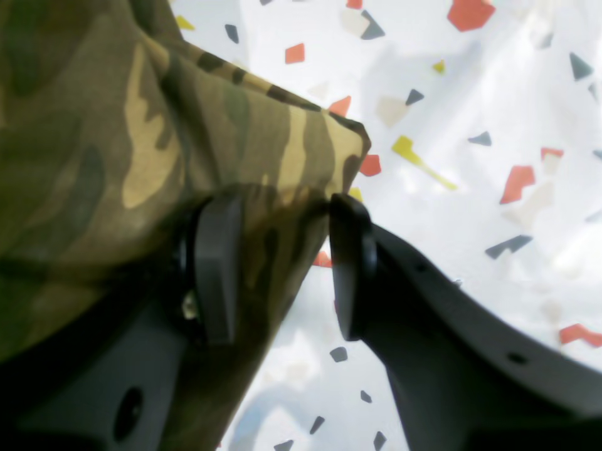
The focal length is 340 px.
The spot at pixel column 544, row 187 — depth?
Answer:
about 14.3 cm
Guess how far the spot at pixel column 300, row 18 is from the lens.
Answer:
about 14.5 cm
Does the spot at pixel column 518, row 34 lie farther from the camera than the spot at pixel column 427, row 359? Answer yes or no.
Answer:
yes
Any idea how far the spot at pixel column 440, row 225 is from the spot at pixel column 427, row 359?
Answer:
about 8.7 cm
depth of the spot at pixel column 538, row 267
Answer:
about 14.0 cm
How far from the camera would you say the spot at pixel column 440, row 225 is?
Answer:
about 14.4 cm
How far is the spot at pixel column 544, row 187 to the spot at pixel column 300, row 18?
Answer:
about 12.2 cm
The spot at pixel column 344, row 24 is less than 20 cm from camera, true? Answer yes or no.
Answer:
yes
